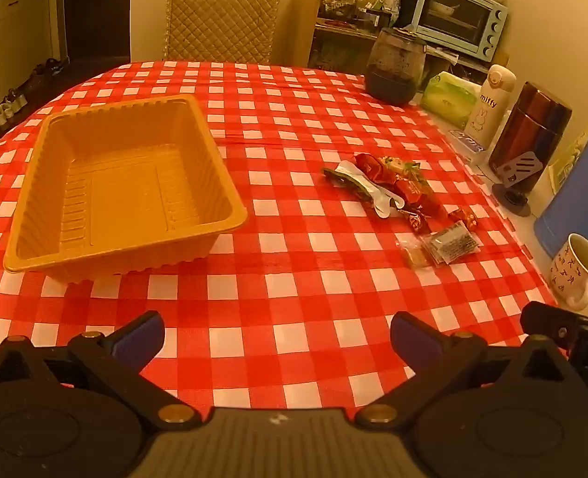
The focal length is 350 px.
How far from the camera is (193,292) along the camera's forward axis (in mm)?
310

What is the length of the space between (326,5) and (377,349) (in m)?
1.351

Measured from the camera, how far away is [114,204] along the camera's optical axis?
0.366 m

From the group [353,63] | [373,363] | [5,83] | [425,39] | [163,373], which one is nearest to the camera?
[163,373]

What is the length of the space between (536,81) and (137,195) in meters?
1.489

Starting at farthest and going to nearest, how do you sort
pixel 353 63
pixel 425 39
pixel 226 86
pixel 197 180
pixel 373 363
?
pixel 353 63
pixel 425 39
pixel 226 86
pixel 197 180
pixel 373 363

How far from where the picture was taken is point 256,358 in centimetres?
27.7

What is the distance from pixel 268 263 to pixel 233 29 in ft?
3.897

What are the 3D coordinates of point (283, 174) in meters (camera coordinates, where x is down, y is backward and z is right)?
(-0.086, -0.459, -0.014)

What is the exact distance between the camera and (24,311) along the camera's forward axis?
0.817 feet

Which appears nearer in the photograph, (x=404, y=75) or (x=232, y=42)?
(x=404, y=75)

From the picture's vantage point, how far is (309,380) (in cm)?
27.1

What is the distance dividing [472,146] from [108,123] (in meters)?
0.635

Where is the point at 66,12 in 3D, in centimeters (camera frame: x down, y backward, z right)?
(-211.9, -219.2, -210.9)

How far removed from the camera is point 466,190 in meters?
0.525

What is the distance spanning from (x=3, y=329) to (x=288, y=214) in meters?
0.336

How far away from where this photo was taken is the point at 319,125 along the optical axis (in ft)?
1.911

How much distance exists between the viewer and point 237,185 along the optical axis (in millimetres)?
428

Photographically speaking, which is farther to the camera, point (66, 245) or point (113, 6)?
point (113, 6)

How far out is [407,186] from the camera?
44.5 cm

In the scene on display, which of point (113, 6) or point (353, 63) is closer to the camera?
point (353, 63)

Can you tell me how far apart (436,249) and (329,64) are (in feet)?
4.564

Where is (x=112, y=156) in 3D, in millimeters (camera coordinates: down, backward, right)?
(-115, -427, -253)
